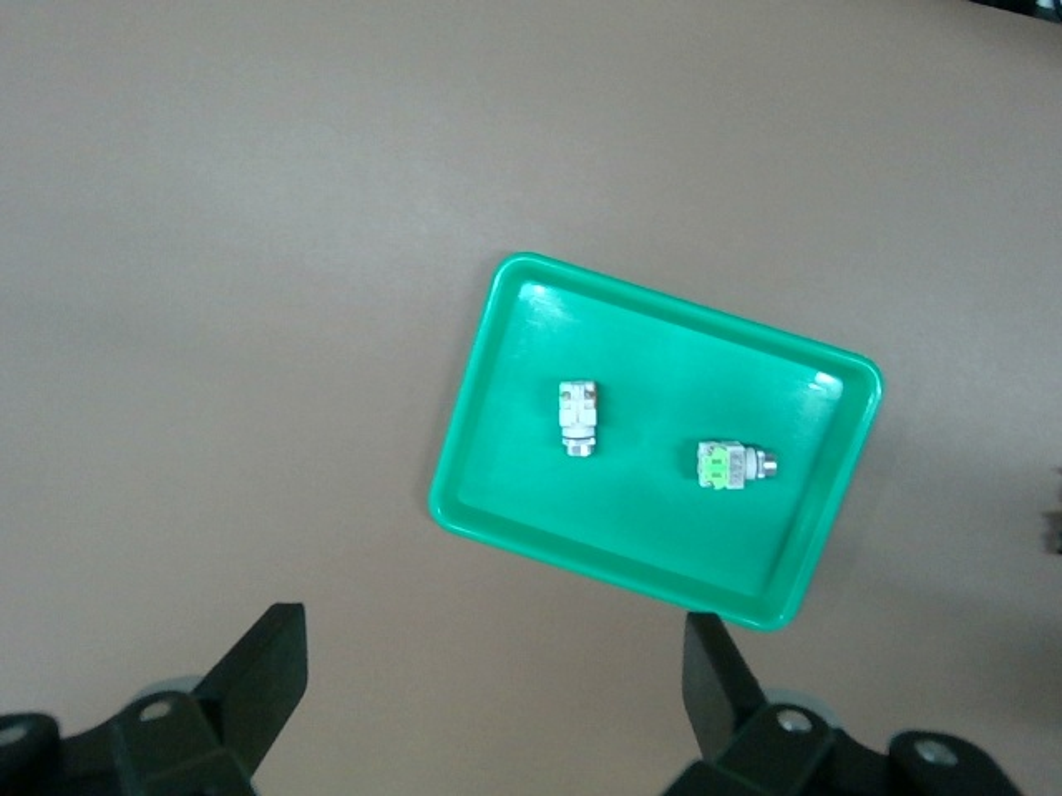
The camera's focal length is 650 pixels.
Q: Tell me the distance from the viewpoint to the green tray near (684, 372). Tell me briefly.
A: Measured from the camera, the green tray near (684, 372) is 56.0 centimeters away.
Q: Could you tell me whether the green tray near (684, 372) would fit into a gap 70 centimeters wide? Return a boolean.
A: true
